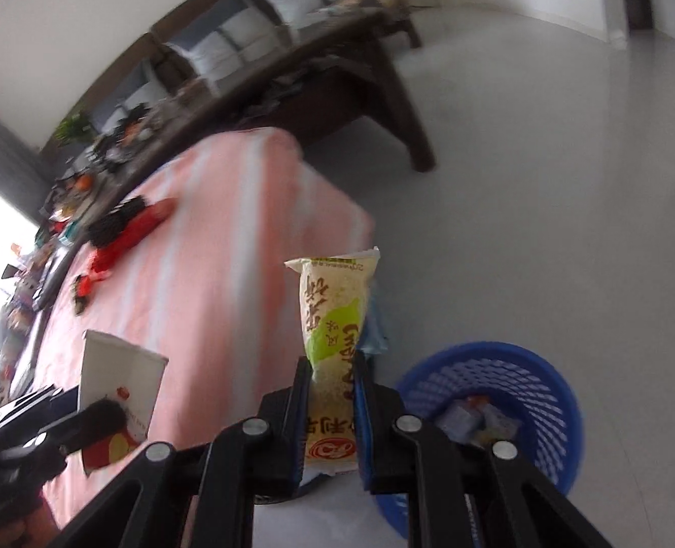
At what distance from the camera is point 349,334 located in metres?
0.113

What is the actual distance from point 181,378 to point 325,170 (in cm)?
97.5

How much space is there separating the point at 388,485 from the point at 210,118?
68.9 centimetres

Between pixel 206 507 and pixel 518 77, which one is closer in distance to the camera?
pixel 206 507

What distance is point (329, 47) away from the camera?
538mm

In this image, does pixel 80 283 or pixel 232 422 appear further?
pixel 80 283

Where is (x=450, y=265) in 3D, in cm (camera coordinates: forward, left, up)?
(69.4, -26.2, 2.1)

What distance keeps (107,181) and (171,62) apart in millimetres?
1385

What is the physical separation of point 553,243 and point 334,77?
0.791 m

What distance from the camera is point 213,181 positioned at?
373 mm

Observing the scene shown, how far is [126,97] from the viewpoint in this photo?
1.489 meters

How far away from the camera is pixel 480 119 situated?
915mm

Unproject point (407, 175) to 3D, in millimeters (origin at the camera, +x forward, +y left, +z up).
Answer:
(901, -212, 300)

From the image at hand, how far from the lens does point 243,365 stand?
0.211 metres

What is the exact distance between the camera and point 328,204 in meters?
0.367

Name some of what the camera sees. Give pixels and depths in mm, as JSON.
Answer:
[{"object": "snack packet", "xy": [335, 321], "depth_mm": 115}, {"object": "worktop", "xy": [226, 270], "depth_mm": 254}, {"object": "blue bin", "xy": [520, 376], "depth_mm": 354}, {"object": "floor", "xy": [556, 184], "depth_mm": 674}]

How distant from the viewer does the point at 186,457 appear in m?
0.067
